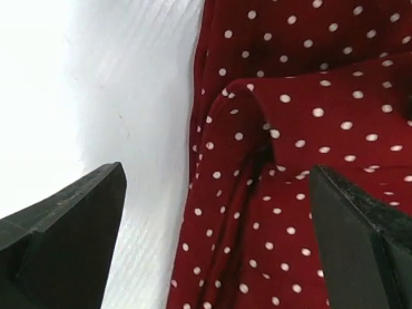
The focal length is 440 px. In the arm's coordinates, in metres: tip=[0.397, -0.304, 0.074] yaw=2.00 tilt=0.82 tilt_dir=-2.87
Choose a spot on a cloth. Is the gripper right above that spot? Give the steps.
Cloth: at (290, 223)
Spot straight below the gripper: (205, 156)
Offset right in the image ≈ 0.040 m
Offset up in the image ≈ -0.035 m
Image right, in the arm's axes = (cos(yaw), sin(yaw)) = (cos(2.00), sin(2.00)) = (-0.416, 0.909)
Image up, in the arm's axes = (-sin(yaw), cos(yaw)) = (-0.909, -0.416)
Move = offset right × image right + offset up × image up = 0.040 × (-0.416, 0.909) + (-0.035) × (-0.909, -0.416) = (0.015, 0.051) m
Goal = tip + move = (0.397, -0.304) + (0.015, 0.051) = (0.412, -0.253) m
Distance to move = √(0.015² + 0.051²) = 0.053 m
Lined up (within 0.02 m)? 0.053 ≥ 0.02, so no
